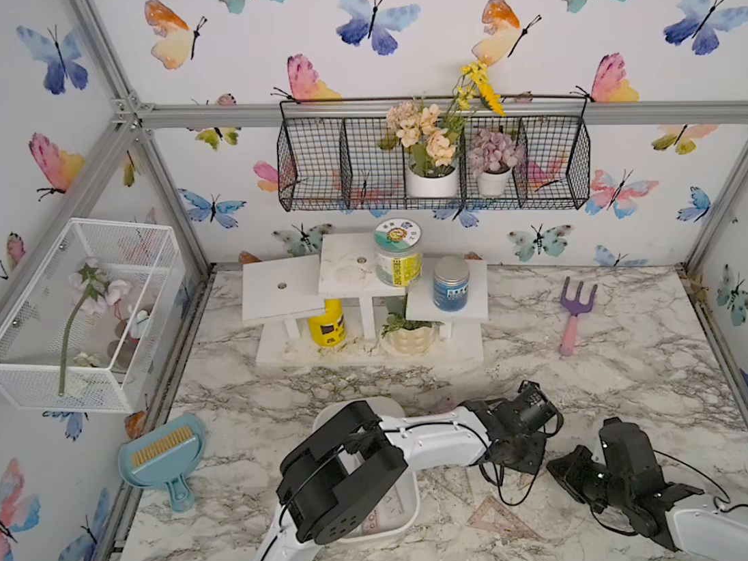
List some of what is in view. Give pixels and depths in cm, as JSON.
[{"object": "blue can", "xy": [451, 274], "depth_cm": 89.8}, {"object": "yellow bottle", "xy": [328, 329], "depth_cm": 101.6}, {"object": "pink small triangle ruler", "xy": [519, 527], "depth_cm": 85.6}, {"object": "clear triangle ruler", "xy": [457, 479], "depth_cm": 90.8}, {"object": "purple garden fork", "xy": [576, 306], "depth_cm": 116.4}, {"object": "white stepped display stand", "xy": [329, 305], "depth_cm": 97.9}]
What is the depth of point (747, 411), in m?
1.035
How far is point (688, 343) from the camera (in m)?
1.097
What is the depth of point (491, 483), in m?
0.771
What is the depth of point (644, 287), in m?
1.204
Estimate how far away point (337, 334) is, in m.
1.043
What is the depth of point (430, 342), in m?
1.059
